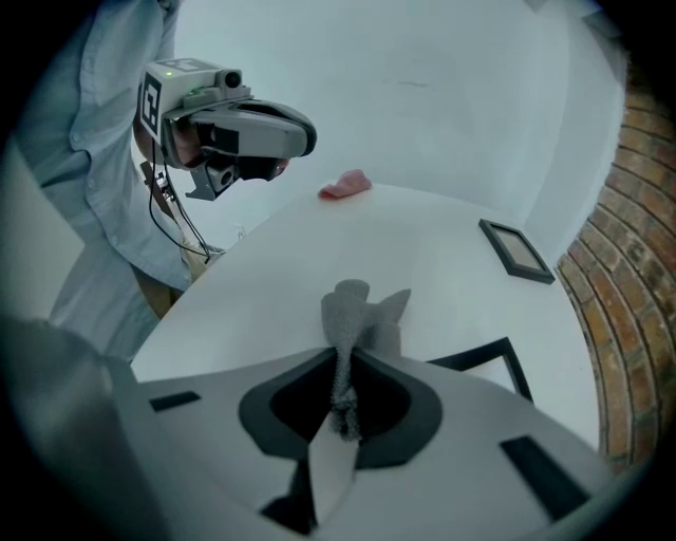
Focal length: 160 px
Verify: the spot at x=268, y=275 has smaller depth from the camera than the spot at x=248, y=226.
Yep
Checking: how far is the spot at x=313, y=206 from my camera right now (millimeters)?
335 mm
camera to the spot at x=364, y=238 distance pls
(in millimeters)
239 mm
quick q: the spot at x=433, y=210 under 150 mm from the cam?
Nope
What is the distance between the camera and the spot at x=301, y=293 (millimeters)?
170 mm
